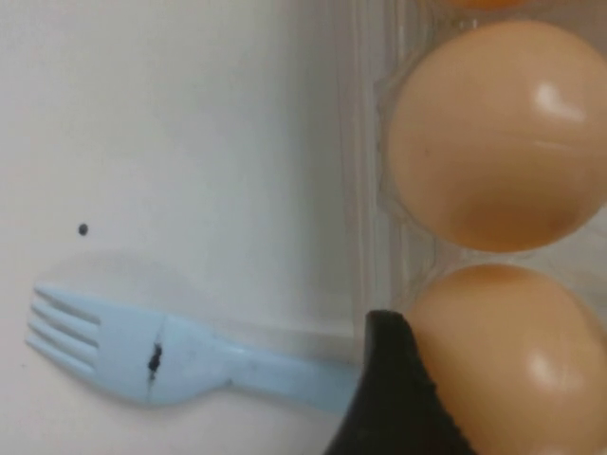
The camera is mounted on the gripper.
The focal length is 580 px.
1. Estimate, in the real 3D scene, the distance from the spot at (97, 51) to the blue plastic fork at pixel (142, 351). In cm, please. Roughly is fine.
8 cm
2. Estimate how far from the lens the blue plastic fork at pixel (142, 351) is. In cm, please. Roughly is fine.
15 cm
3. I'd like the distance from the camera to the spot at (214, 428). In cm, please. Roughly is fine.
16 cm
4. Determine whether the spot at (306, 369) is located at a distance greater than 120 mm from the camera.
yes
